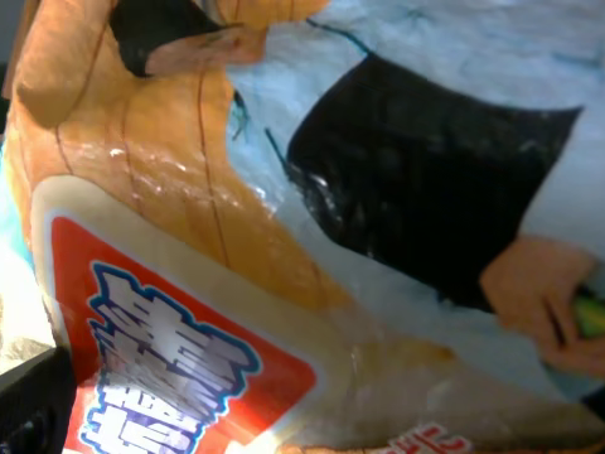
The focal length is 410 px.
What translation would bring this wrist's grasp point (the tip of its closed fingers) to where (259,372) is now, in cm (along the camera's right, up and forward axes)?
(0.1, 0.7, -2.0)

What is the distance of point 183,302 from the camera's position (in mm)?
71

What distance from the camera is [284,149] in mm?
60

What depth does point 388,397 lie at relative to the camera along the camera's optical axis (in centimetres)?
7.2

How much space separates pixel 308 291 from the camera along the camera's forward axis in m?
0.07

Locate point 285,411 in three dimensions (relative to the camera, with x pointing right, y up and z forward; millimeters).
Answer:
(-3, -36, 79)

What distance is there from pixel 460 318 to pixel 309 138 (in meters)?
0.04

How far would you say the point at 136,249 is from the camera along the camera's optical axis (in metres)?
0.07

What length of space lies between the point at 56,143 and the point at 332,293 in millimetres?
52

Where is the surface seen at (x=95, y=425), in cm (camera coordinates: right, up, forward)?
(-4.8, -4.6, 9.1)

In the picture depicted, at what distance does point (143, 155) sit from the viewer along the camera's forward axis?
61mm

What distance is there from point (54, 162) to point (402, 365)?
0.222 ft

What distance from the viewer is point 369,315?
66mm

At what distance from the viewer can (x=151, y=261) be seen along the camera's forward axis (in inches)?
2.73

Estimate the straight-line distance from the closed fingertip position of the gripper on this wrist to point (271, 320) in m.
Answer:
0.03

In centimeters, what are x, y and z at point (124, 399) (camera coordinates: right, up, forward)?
(-3.9, -3.8, 8.6)

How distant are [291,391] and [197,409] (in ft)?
0.07

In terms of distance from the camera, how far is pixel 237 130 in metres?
0.06

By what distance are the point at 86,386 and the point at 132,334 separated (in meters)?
0.03

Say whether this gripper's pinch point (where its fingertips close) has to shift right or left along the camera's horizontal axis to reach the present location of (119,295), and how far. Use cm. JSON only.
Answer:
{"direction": "left", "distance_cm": 2.5}

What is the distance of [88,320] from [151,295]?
1.8cm
